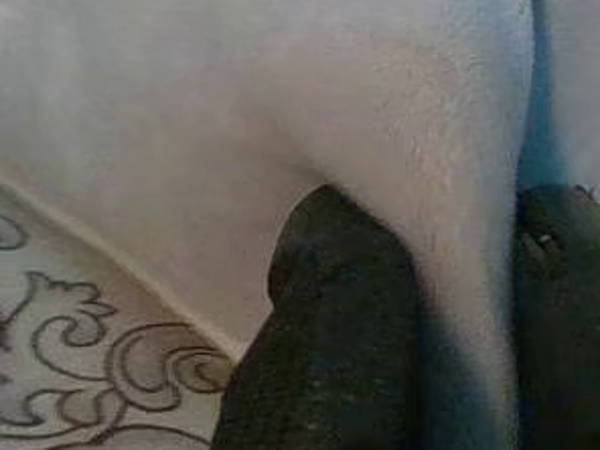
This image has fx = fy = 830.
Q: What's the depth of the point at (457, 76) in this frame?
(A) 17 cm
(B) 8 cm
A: B
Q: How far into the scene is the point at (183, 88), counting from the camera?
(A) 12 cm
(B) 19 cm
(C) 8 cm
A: A
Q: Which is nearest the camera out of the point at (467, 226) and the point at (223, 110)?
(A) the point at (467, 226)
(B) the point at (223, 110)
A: A
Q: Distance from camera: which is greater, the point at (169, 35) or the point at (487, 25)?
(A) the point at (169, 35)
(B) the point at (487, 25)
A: A
